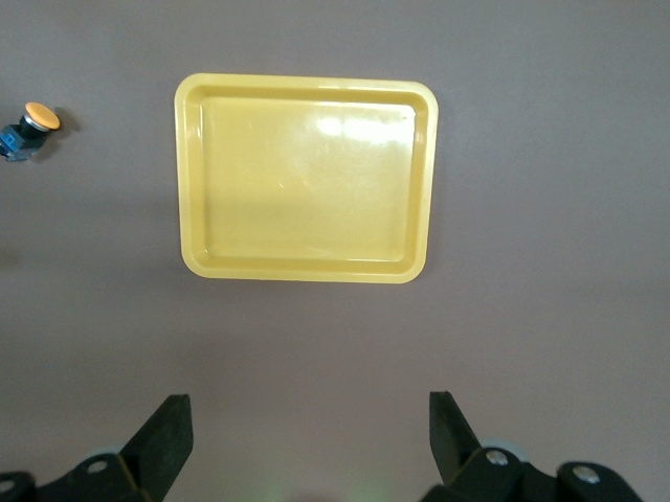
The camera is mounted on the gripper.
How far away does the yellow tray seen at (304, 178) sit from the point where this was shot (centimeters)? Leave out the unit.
55.4
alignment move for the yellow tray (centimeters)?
3.1 to the left / 11.5 up
